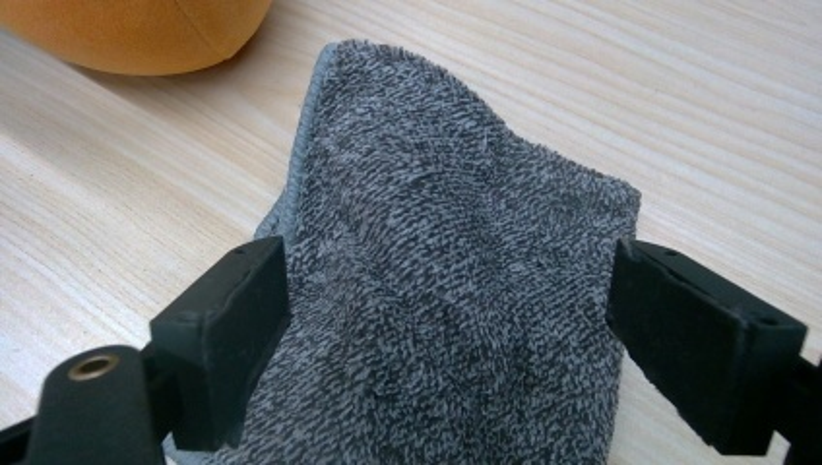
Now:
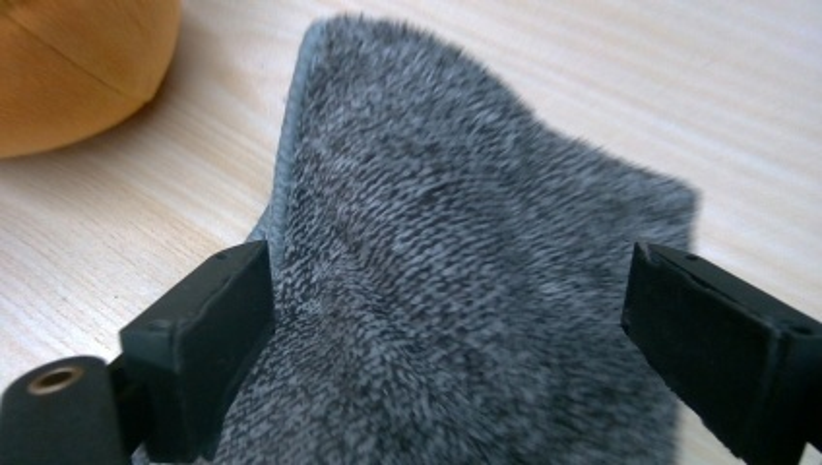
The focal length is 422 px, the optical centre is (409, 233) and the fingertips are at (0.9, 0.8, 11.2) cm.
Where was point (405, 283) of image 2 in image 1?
[396, 250]
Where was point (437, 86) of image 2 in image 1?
[426, 98]
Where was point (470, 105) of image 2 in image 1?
[452, 114]
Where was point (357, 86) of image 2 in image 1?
[361, 96]
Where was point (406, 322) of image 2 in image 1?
[396, 284]
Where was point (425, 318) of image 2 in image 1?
[412, 279]
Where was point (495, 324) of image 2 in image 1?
[468, 285]
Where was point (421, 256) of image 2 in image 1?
[410, 229]
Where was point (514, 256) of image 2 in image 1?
[487, 237]
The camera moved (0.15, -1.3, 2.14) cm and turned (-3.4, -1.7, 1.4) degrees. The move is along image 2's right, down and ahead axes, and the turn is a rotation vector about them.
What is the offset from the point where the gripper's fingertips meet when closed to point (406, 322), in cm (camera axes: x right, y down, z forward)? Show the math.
Same point in image 1: (396, 284)
Lens distortion: small
Without the rotation = (396, 284) rotated by (3.4, 1.7, -1.4) degrees = (410, 259)
Shift in y = 259 - 322 = -63 px
Pixels from centre = 259 - 233 = 26 px
Depth = (focal length * move down - pixels from centre * move ahead) / shift = (422 * (-1.3) - 26 * 2.14) / (-63) = (-548.6 - 55.64) / (-63) = -604.24 / (-63) = 9.6 cm
Right of the camera = (x - centre x) * depth / focal length = (406 - 409) * 9.6 / 422 = -0.1 cm
Down from the camera = (y - centre y) * depth / focal length = (322 - 233) * 9.6 / 422 = 2.0 cm
From the fingertips = (right, down, depth) - fingertips = (-0.1, 2.0, 9.6) - (0.9, 0.8, 11.2) = (-1.0, 1.2, -1.6) cm
Between the fingers? yes
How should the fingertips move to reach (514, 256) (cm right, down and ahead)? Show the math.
Same point in image 1: (487, 237)
Lens distortion: small
Without the rotation = (487, 237) rotated by (3.4, 1.7, -1.4) degrees = (500, 210)
Shift in y = 210 - 256 = -46 px
Pixels from centre = 210 - 233 = -23 px
Depth = (focal length * move down - pixels from centre * move ahead) / shift = (422 * (-1.3) - (-23) * 2.14) / (-46) = (-548.6 - (-49.22)) / (-46) = -499.38 / (-46) = 10.9 cm
Right of the camera = (x - centre x) * depth / focal length = (514 - 409) * 10.9 / 422 = 2.7 cm
Down from the camera = (y - centre y) * depth / focal length = (256 - 233) * 10.9 / 422 = 0.6 cm
From the fingertips = (right, down, depth) - fingertips = (2.7, 0.6, 10.9) - (0.9, 0.8, 11.2) = (1.8, -0.2, -0.3) cm
Between the fingers? yes
